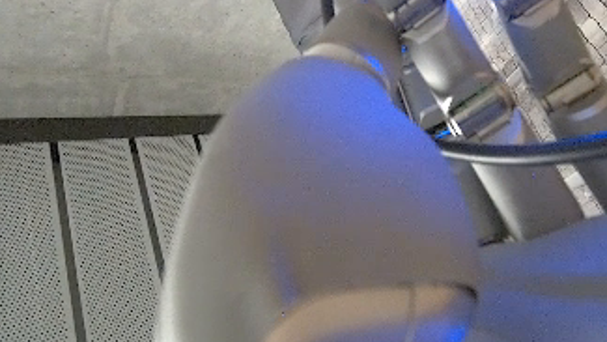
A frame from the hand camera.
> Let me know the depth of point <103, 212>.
~129 cm
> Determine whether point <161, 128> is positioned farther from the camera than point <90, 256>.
yep
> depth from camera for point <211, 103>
~158 cm
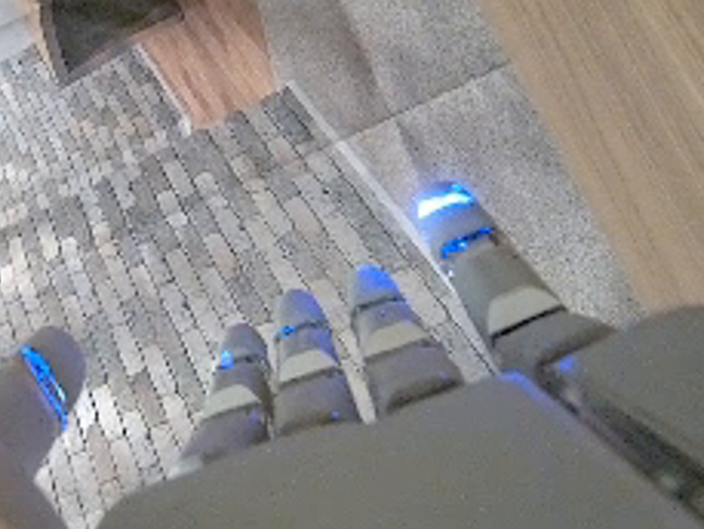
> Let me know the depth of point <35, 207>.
~55 cm
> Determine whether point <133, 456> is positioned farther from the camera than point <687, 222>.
yep
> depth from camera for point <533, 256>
~53 cm
